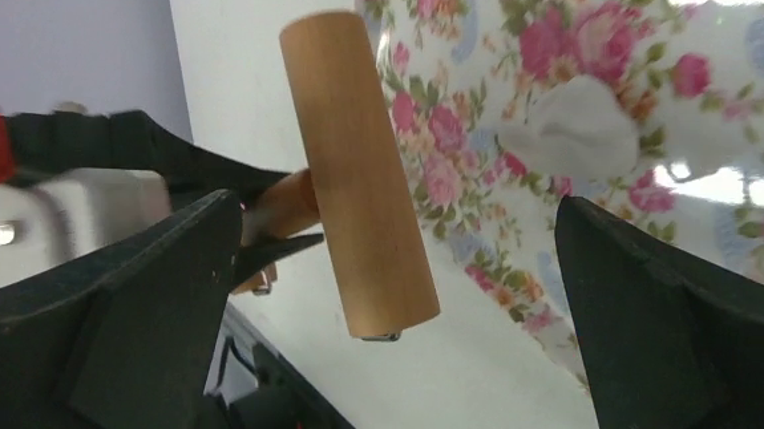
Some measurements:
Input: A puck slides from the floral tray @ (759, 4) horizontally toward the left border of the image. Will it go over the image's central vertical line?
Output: yes
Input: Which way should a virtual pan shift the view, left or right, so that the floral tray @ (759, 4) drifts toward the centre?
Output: right
